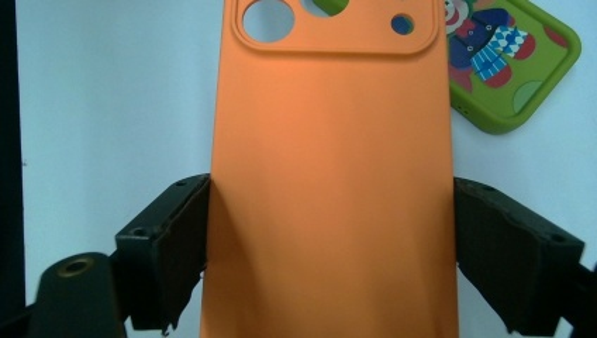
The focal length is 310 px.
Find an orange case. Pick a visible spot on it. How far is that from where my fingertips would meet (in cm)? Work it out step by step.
Where the fingertips would meet: pixel (322, 187), depth ≈ 11.2 cm
Orange case: pixel (332, 257), depth ≈ 7.8 cm
Ahead = object depth - fingertip depth = 7.8 - 11.2 = -3.4 cm
Right of the fingertips ≈ 0.0 cm
Down from the fingertips ≈ 1.6 cm
Total distance = √(ahead² + right² + down²) = √((-3.4)² + 0.0² + 1.6²) = 3.8 cm
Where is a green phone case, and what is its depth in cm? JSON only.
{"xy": [513, 45], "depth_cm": 17.0}
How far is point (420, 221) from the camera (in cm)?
7.9
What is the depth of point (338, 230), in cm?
7.9
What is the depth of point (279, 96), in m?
0.084
